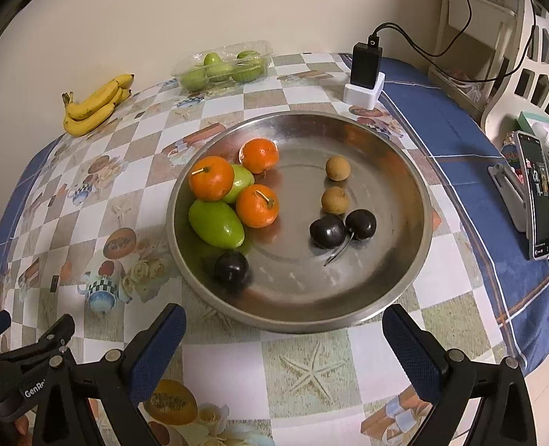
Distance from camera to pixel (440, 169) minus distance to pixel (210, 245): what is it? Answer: Relative to pixel (210, 245), pixel (440, 169) is further back by 3.4 cm.
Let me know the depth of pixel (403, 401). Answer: From the lens, pixel (403, 401) is about 11.3 cm away.
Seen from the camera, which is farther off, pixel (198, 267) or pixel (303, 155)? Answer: Between pixel (198, 267) and pixel (303, 155), the greater distance from the camera belongs to pixel (303, 155).
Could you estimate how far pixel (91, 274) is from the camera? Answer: The camera sees pixel (91, 274) at a depth of 20.2 cm.
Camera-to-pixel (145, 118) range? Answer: The z-distance from the camera to pixel (145, 118) is 35.8 cm.
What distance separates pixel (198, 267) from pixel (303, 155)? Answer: The direct distance between pixel (198, 267) and pixel (303, 155) works out to 16.3 cm.
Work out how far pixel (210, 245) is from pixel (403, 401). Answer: Pixel (210, 245) and pixel (403, 401) are 20.4 cm apart.
